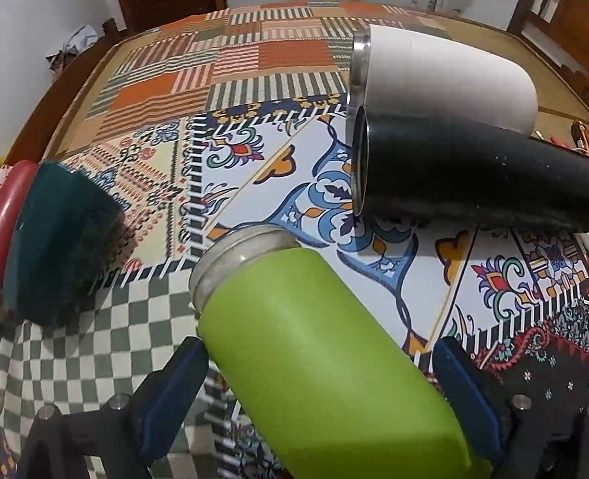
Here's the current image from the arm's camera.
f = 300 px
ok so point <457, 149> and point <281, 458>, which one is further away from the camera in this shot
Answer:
point <457, 149>
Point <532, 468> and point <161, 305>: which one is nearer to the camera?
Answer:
point <532, 468>
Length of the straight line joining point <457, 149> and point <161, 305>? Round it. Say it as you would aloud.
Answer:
eighteen centimetres
